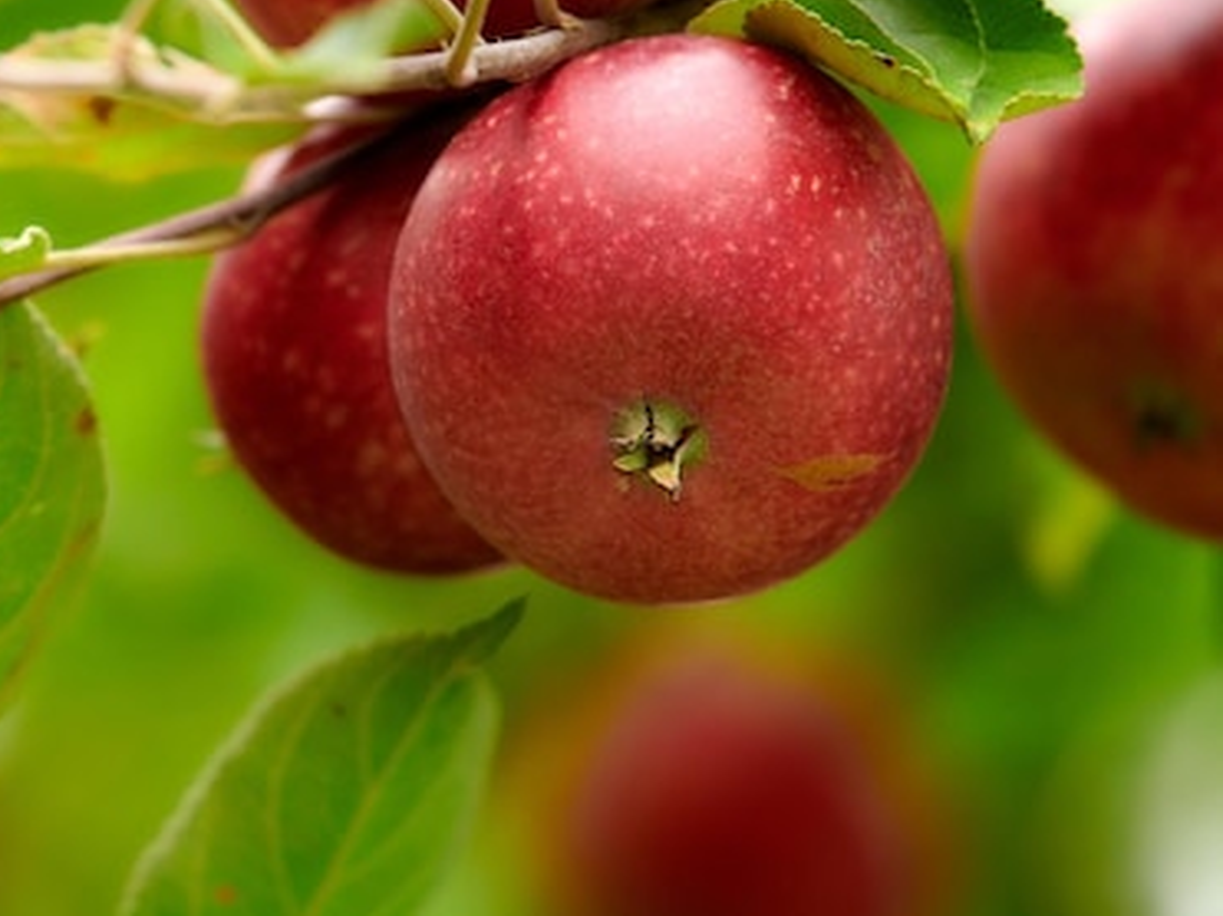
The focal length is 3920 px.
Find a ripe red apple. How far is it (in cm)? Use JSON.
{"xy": [674, 317], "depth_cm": 49.0}
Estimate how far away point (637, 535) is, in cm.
50.5
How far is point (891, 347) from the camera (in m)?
0.496
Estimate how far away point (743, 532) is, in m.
0.503
